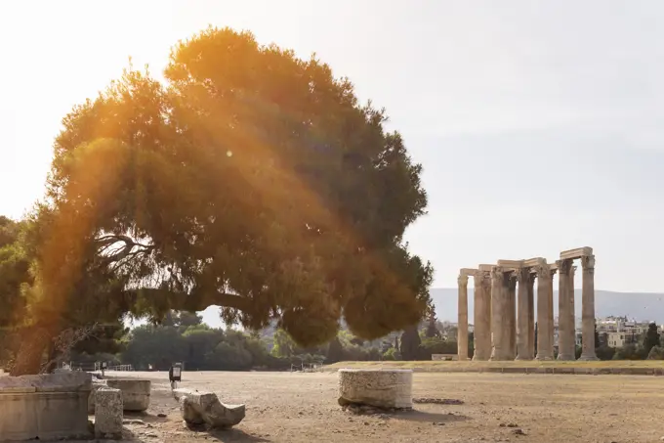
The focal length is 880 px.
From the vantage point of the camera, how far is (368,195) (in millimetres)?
19953

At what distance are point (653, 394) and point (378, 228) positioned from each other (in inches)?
523

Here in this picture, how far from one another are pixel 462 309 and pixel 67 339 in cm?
5555

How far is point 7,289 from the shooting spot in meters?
19.0

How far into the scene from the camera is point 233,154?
58.9 feet

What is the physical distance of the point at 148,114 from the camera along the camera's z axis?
18.7 meters

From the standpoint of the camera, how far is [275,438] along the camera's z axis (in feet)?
53.0

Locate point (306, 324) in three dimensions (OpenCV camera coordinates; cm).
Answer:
(-53, 210, 1809)

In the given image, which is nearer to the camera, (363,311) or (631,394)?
(363,311)

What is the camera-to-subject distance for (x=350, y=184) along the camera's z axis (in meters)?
19.5

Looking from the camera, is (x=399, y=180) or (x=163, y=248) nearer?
(x=163, y=248)

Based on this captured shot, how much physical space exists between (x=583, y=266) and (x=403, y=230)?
4329cm

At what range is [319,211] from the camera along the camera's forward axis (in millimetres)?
18922

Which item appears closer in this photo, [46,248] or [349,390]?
[46,248]

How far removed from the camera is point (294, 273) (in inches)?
683

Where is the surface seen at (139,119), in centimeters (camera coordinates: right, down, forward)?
(-406, -214, 1861)

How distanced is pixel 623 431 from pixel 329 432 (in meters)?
5.59

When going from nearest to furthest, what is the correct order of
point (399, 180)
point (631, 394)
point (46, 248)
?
1. point (46, 248)
2. point (399, 180)
3. point (631, 394)

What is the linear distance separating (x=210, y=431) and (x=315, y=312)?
10.3 ft

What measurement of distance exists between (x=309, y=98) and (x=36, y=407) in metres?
8.83

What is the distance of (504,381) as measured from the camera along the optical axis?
39.4m

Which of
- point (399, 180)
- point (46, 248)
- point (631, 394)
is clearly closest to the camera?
point (46, 248)

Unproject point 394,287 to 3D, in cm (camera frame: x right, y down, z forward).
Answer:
(142, 150, 2030)
